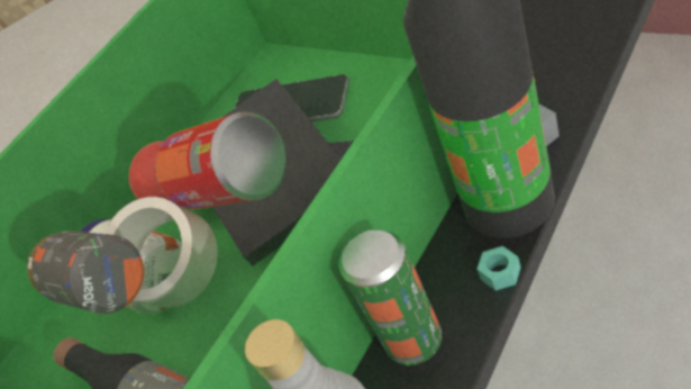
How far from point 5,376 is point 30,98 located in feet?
6.383

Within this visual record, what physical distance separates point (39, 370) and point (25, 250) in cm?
13.2

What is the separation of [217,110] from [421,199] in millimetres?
394

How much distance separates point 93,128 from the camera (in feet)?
2.740

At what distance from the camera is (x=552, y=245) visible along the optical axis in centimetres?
142.9

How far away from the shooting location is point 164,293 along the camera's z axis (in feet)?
2.089

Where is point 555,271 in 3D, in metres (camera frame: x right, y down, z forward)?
(0.402, 0.147, 1.388)

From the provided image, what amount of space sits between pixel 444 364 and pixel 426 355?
0.018 metres

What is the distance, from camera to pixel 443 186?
2.348 feet

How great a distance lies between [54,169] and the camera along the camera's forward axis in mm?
804

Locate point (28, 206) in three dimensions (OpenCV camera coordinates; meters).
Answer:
(-0.345, 0.013, 0.787)

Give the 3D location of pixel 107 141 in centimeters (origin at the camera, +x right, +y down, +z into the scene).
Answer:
(-28.0, -6.3, 85.4)

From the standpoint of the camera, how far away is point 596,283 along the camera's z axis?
52.90 inches

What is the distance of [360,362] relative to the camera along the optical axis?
651mm

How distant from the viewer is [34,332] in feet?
2.658

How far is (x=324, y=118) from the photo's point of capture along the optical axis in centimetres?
88.2
